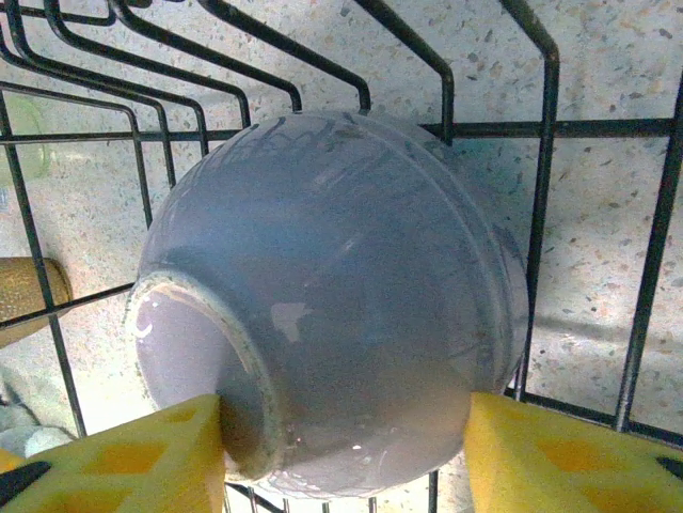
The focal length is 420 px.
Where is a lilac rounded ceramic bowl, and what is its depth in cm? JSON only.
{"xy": [331, 282], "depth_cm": 7.7}
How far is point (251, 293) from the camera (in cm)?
7.7
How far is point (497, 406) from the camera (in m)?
0.082
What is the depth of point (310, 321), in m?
0.076
